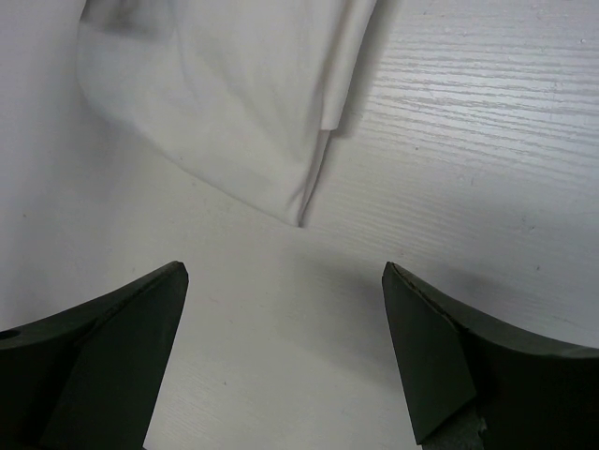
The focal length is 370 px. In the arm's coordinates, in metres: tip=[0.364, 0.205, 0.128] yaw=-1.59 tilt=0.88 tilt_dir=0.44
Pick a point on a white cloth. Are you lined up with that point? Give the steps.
White cloth: pixel (236, 84)
Spot straight below the gripper: (368, 237)
Offset right in the picture ≈ -0.103 m
Offset up in the picture ≈ 0.108 m
Picture right, in the arm's axes = (cos(yaw), sin(yaw)) = (cos(-1.59), sin(-1.59)) = (-0.019, -1.000)
Picture up, in the arm's axes = (-sin(yaw), cos(yaw)) = (1.000, -0.019)
Move = offset right · picture right + offset up · picture up = -0.103 · (-0.019, -1.000) + 0.108 · (1.000, -0.019) = (0.110, 0.101) m
Target = tip + move = (0.364, 0.205) + (0.110, 0.101) = (0.474, 0.306) m
Length of the move = √(0.110² + 0.101²) = 0.149 m
Lined up (within 0.02 m)? 0.149 ≥ 0.02, so no
